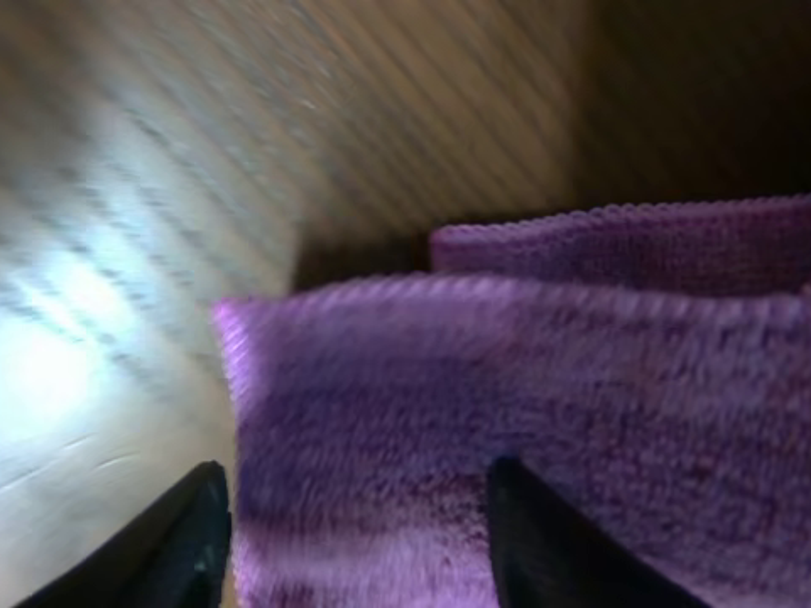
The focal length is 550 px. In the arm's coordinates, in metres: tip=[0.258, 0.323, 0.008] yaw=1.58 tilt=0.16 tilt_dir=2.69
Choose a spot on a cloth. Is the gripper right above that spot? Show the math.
Cloth: at (647, 347)
Where the gripper would land: (350, 499)
Offset right in the picture ≈ 0.050 m
Offset up in the picture ≈ 0.028 m
Picture right, in the arm's axes = (cos(yaw), sin(yaw)) = (cos(1.58), sin(1.58)) = (-0.009, 1.000)
Picture up, in the arm's axes = (-sin(yaw), cos(yaw)) = (-1.000, -0.009)
Move = offset right × picture right + offset up × picture up = 0.050 × (-0.009, 1.000) + 0.028 × (-1.000, -0.009) = (-0.028, 0.050) m
Goal = tip + move = (0.258, 0.323) + (-0.028, 0.050) = (0.230, 0.373) m
Length of the move = √((-0.028)² + 0.050²) = 0.057 m
Lined up (within 0.02 m)? 0.057 ≥ 0.02, so no
